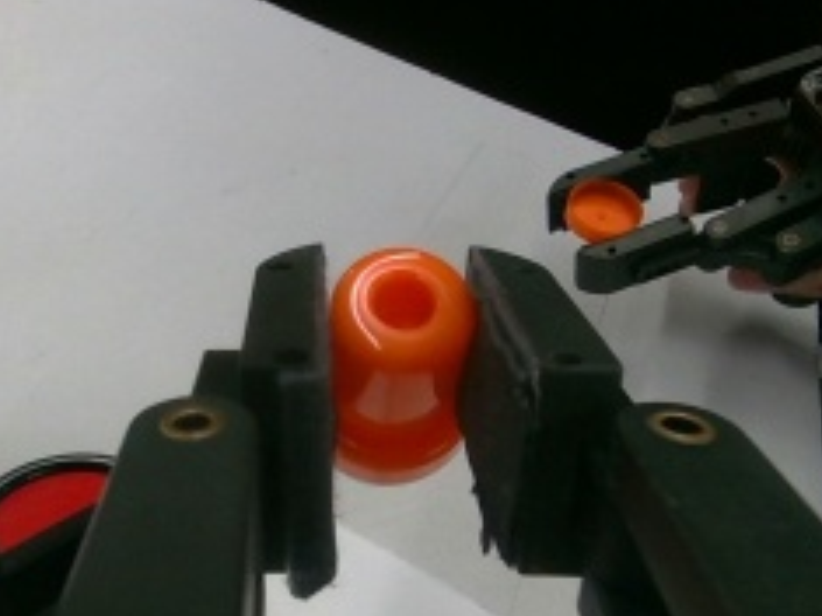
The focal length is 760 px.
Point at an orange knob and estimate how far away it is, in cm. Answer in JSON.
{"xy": [400, 299], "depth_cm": 10.5}
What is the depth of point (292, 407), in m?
0.08
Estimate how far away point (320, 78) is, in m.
0.44
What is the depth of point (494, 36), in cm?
55.8
